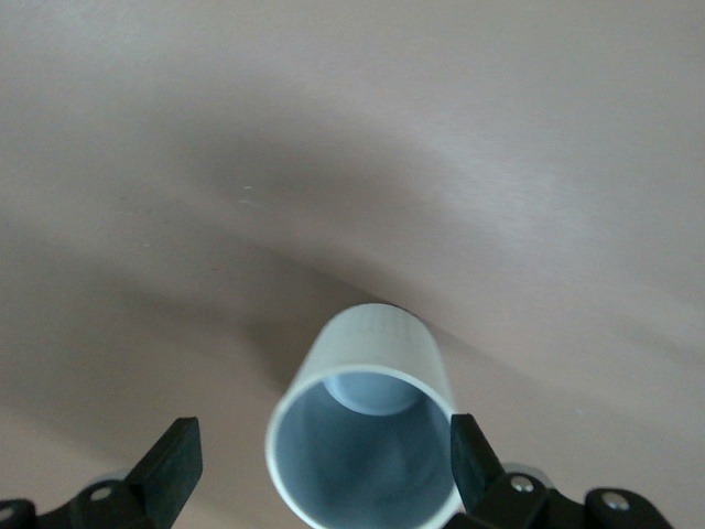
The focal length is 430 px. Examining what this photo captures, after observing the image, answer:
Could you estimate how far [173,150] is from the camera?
24.1cm

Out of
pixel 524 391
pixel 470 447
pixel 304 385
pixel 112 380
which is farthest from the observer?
pixel 112 380

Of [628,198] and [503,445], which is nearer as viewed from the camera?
[628,198]

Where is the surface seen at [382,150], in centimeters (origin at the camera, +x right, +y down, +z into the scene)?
(1.5, -6.2, 23.0)

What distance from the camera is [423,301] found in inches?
9.66

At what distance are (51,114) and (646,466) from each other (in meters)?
0.41

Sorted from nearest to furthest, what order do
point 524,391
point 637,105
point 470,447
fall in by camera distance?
point 470,447
point 637,105
point 524,391

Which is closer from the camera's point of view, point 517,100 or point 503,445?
point 517,100

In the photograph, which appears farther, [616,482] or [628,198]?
[616,482]

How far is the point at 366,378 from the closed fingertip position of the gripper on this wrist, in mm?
95

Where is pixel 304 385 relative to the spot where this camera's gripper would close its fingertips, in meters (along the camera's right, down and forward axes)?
(-0.009, -0.014, 0.001)

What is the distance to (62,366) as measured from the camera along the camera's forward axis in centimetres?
28.0

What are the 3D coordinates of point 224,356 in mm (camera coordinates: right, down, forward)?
(-82, 56, 266)

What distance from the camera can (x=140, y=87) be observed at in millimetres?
236

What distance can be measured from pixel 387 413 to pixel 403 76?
0.19 metres

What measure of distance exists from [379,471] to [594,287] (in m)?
0.15

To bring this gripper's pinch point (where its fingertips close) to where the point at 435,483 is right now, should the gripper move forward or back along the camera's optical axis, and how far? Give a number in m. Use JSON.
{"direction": "forward", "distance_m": 0.020}

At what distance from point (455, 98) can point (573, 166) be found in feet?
0.23

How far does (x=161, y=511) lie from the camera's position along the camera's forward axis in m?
0.12

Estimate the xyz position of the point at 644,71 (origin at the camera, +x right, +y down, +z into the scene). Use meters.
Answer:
(0.143, -0.096, 0.208)

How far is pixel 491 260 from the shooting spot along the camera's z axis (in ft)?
0.78

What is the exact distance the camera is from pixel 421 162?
229mm

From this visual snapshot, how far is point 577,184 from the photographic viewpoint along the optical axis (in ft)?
0.73

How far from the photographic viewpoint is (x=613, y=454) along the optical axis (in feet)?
0.83

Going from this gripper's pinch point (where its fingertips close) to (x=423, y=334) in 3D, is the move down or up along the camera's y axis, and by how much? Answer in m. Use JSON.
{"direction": "up", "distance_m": 0.023}

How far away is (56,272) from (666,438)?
38.3 centimetres

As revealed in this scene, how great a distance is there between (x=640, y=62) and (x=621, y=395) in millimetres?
179
